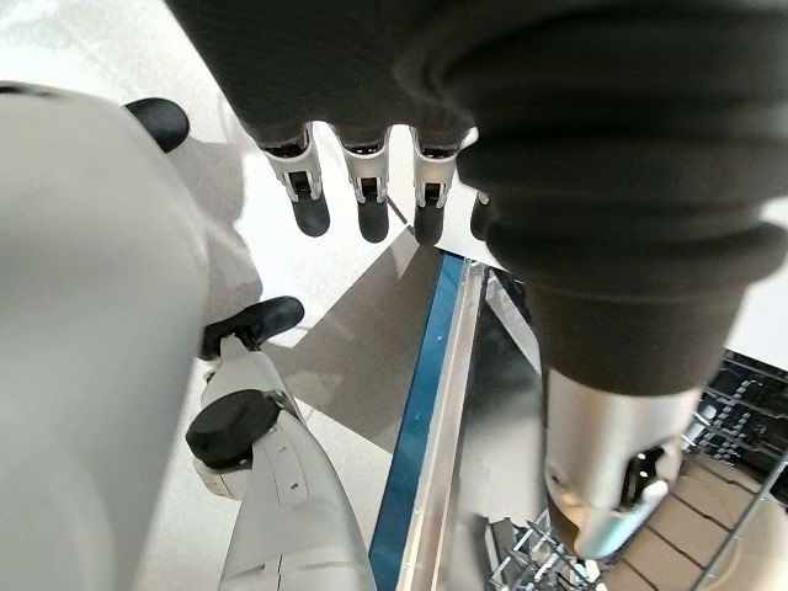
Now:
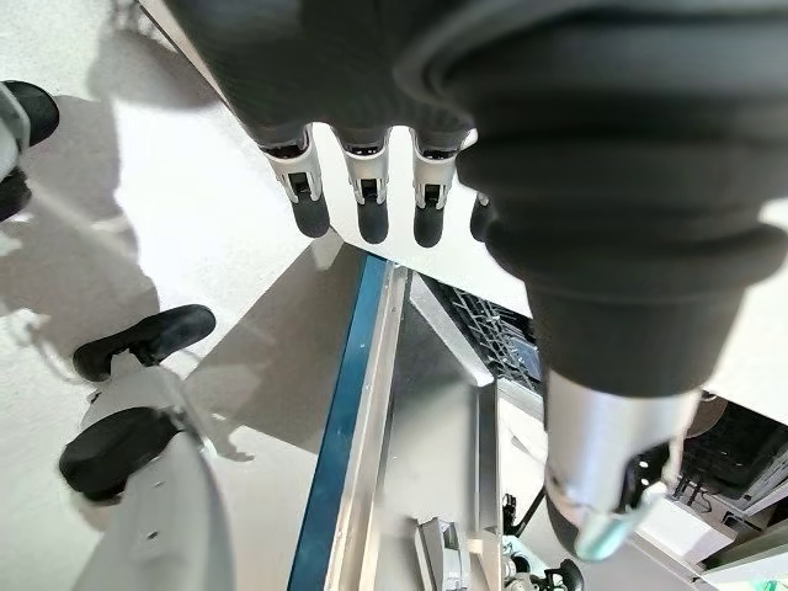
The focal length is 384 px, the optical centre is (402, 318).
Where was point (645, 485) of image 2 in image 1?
on the gripper
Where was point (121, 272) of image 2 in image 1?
[231, 266]
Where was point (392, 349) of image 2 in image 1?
[465, 343]
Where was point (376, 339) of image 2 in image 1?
[452, 333]
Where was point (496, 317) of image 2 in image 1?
hidden
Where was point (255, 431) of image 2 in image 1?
[332, 420]
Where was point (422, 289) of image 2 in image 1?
[497, 288]
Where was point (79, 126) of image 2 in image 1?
[205, 139]
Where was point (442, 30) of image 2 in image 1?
on the gripper
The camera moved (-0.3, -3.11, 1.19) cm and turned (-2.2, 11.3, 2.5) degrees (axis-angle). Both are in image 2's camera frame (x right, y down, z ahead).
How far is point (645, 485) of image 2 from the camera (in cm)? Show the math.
Match in image 1: it moves with the camera, so can't triangulate
Depth ≈ 7.8 cm
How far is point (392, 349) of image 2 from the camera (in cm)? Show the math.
Match in image 1: (465, 343)
Lens distortion: small
Without the rotation = (465, 343) rotated by (2.2, -11.3, -2.5) degrees = (389, 327)
Parallax in y = 327 - 349 = -22 px
Pixels from centre = 327 - 318 = 9 px
Depth = (focal length · move down - pixels from centre · move ahead) / parallax = (384 · (-3.11) - 9 · 1.19) / (-22) = (-1194.24 - 10.71) / (-22) = -1204.95 / (-22) = 54.8 cm
